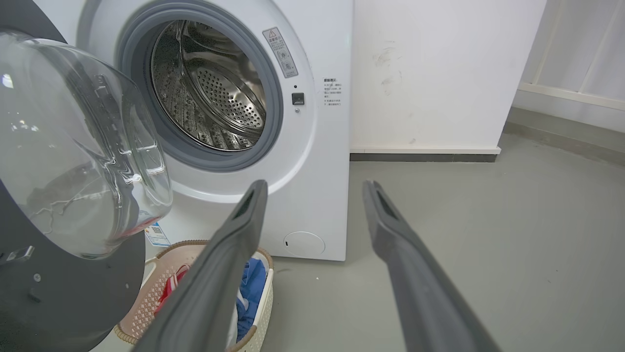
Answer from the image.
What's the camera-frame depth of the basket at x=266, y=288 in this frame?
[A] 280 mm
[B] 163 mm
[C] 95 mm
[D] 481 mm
D
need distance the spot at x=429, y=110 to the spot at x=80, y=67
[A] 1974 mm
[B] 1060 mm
B
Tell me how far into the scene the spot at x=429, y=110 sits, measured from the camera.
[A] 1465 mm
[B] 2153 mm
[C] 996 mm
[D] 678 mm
C
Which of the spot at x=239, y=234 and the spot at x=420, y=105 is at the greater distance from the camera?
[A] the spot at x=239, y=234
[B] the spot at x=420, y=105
B
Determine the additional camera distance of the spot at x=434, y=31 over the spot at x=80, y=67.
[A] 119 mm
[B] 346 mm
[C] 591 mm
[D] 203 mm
C
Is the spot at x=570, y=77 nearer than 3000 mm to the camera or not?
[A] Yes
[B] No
A
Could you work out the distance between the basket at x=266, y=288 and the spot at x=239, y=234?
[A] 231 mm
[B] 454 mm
B
